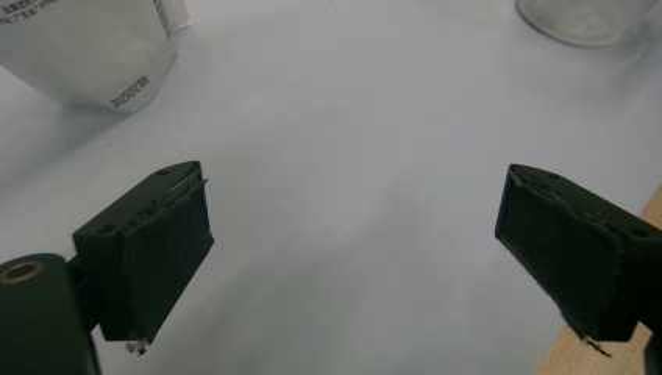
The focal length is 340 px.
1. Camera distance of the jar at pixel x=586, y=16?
Estimated at 23.2 cm.
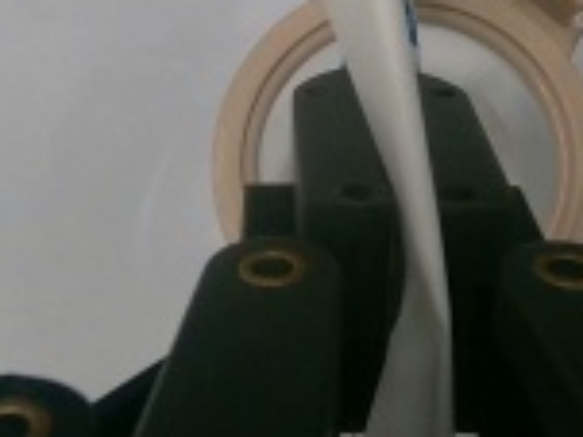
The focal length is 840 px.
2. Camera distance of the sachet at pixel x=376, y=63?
Estimated at 9.7 cm.
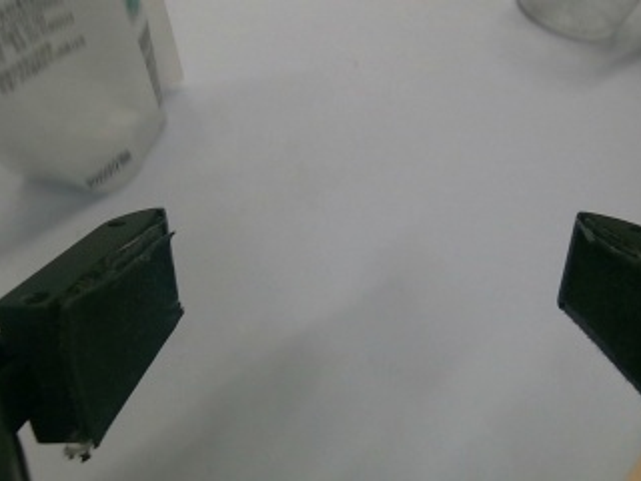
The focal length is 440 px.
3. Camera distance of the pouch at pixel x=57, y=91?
Estimated at 14.4 cm.
